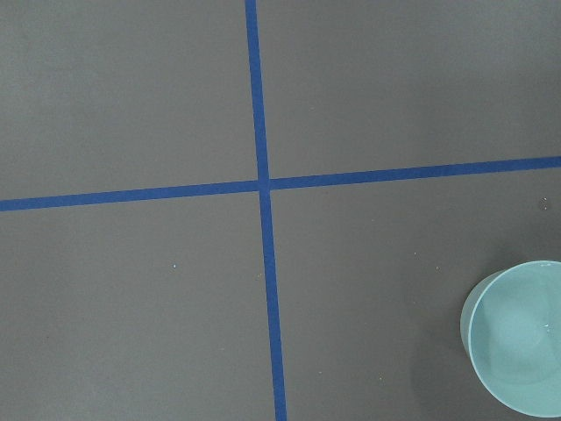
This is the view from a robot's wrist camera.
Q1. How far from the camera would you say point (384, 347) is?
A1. 362mm.

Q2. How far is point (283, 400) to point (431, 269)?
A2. 177mm.

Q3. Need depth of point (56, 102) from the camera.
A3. 381mm.

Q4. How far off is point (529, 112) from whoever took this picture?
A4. 366mm.

